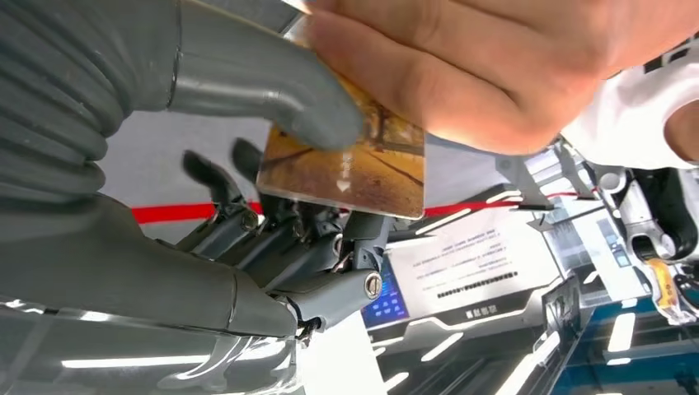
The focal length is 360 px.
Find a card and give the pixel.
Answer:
[345,165]

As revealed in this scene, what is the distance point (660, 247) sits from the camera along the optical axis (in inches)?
49.95

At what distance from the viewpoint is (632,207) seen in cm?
134.0

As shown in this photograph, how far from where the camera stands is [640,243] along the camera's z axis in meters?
1.325

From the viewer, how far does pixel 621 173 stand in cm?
135.3
